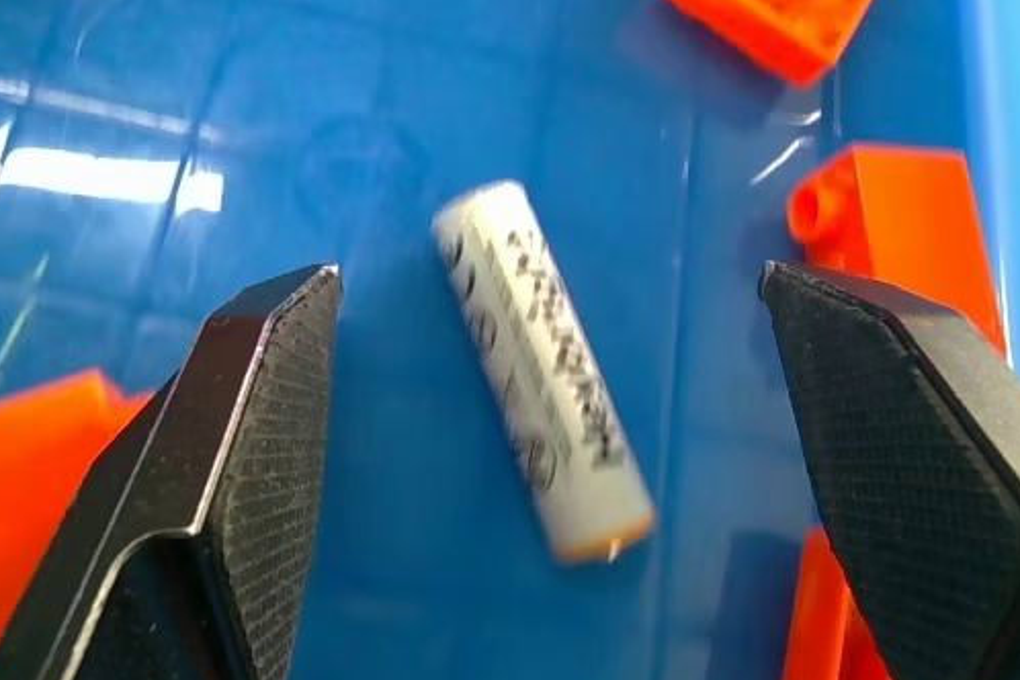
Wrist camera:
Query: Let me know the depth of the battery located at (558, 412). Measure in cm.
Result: Approx. 10.4 cm
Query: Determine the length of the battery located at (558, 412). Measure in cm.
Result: Approx. 5.1 cm
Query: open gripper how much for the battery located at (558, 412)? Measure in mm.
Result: Approx. 14 mm
